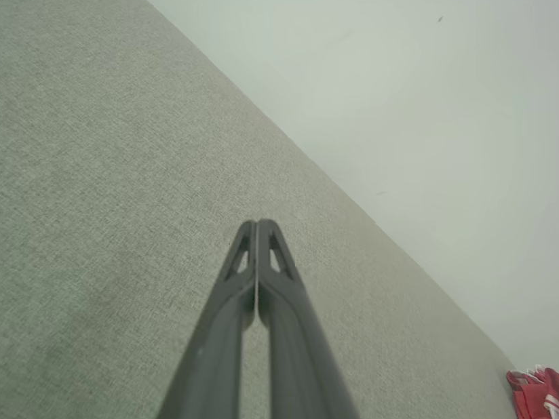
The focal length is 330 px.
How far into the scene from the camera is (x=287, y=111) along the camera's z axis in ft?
1.97

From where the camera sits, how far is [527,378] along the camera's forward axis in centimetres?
50.3

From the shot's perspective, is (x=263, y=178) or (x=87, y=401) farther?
(x=263, y=178)

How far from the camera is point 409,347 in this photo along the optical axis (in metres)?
0.32

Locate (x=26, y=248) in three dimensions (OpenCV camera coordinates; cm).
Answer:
(-11.2, 1.7, 13.5)

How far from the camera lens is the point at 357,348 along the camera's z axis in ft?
0.85

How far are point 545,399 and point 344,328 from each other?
386 mm

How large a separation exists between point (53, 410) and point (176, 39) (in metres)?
0.38

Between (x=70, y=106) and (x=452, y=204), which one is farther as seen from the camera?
(x=452, y=204)

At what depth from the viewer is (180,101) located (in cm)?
28.3

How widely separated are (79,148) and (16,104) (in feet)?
0.13

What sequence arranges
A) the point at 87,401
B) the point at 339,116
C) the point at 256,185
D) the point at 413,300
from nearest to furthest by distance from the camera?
1. the point at 87,401
2. the point at 256,185
3. the point at 413,300
4. the point at 339,116

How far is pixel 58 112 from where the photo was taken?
0.18 m

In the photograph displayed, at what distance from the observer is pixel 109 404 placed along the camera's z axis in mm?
129

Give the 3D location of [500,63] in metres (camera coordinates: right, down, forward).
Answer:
(0.342, -0.226, 0.529)

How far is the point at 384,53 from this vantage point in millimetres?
538

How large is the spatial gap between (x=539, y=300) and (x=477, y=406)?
537mm

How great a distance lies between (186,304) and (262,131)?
253mm

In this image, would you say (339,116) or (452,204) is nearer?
(339,116)

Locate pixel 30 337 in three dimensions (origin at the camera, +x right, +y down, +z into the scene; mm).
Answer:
(-101, 52, 121)

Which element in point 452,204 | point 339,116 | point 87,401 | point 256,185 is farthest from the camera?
point 452,204

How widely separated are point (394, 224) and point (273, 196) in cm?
46.7

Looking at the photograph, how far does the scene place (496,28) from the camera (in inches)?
19.93
